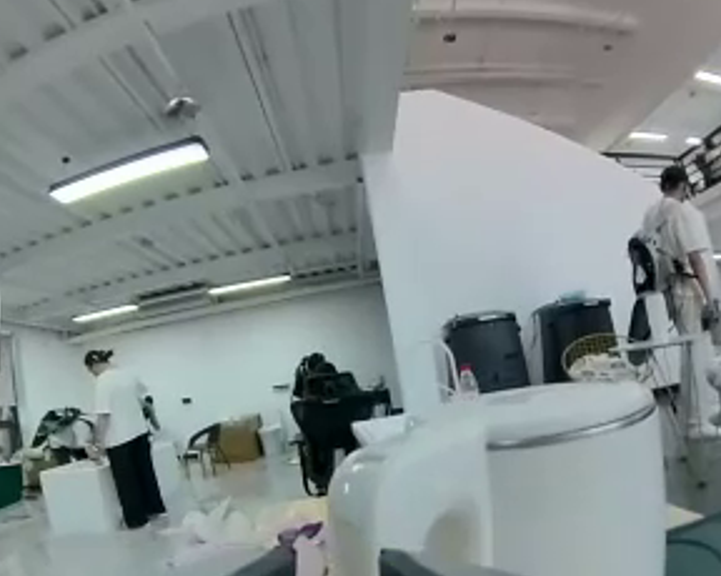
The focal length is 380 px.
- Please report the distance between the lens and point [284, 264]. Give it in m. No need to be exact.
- 4.98 metres
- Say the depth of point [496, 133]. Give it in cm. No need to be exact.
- 361 centimetres
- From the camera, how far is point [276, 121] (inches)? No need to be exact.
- 106 inches
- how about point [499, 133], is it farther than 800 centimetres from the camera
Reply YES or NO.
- NO
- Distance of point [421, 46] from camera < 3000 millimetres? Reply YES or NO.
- NO
